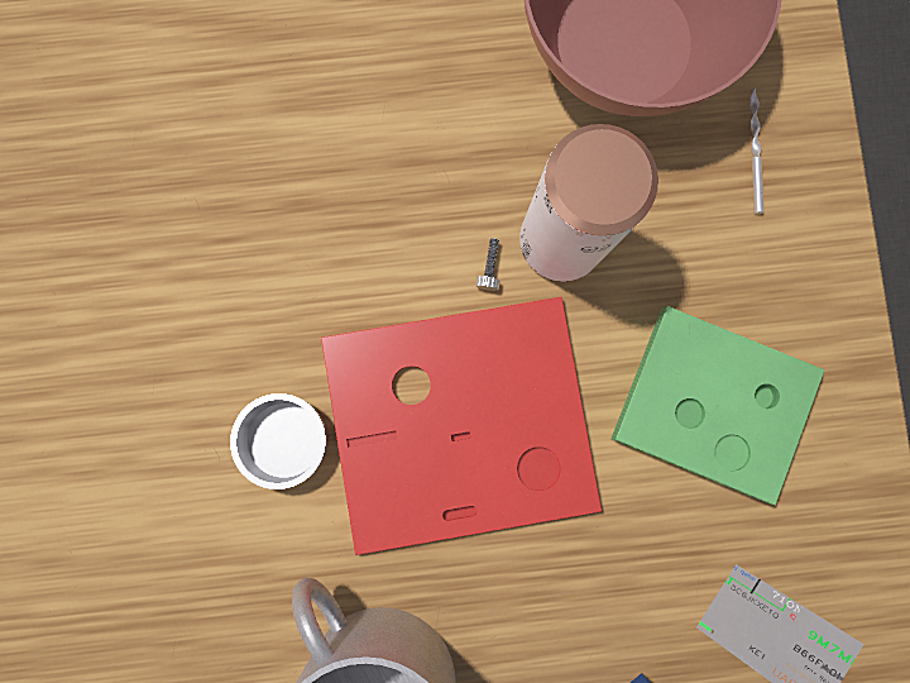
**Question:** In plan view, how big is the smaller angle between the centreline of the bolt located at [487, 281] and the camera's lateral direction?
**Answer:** Roughly 81°.

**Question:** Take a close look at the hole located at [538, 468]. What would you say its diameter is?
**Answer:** Roughly 2.6cm.

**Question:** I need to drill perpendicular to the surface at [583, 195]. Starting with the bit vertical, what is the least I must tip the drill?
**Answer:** Roughly 0°.

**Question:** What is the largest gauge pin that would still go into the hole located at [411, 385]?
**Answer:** Roughly 2.4cm.

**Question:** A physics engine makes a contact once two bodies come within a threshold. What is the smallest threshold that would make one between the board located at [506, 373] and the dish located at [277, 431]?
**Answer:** Roughly 0.5cm.

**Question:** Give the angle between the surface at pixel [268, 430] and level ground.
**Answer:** Roughly 0°.

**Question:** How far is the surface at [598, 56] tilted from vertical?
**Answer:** Roughly 90°.

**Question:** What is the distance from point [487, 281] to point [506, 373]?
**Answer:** Roughly 5.7cm.

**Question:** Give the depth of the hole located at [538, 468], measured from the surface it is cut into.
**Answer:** Roughly 0.5cm.

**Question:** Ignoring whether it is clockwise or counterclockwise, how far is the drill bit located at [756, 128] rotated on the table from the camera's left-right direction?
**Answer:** Roughly 90°.

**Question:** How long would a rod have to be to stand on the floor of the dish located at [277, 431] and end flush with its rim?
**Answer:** Roughly 1.9cm.

